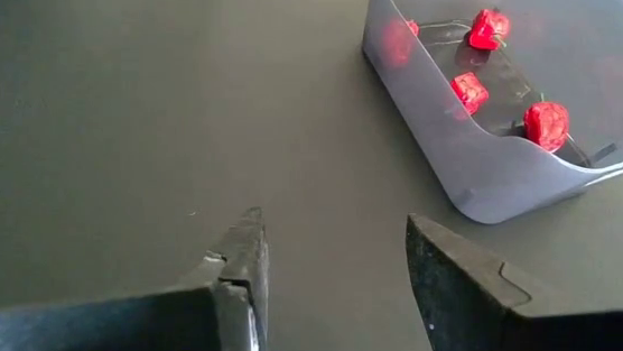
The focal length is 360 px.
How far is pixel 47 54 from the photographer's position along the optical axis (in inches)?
9.78

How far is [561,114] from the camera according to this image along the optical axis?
0.828 feet

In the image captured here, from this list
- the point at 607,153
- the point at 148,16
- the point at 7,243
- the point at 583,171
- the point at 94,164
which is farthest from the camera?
the point at 148,16

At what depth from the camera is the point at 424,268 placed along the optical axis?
8.9cm

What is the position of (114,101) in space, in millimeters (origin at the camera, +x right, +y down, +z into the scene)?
(-127, -48, 237)

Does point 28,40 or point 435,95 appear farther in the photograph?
point 28,40

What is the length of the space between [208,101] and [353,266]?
0.144 metres

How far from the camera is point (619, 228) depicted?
0.795ft

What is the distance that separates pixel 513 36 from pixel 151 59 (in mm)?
290

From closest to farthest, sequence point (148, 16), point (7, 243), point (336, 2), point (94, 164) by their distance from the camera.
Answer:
point (7, 243)
point (94, 164)
point (148, 16)
point (336, 2)

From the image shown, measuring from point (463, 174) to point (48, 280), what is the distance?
8.96 inches

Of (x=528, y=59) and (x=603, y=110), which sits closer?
(x=603, y=110)

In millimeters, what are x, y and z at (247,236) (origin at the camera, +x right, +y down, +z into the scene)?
(-15, 14, 85)

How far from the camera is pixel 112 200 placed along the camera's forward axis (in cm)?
20.4

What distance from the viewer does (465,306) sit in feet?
0.227

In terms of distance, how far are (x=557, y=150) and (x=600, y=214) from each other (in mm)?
53

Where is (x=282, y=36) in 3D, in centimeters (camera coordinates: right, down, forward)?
(-2.3, -11.1, 29.0)

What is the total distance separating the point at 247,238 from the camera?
0.084 m

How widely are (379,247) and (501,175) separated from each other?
7.7cm

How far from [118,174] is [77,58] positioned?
0.329 ft

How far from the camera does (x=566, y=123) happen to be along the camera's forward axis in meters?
0.252

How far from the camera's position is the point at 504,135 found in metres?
0.268
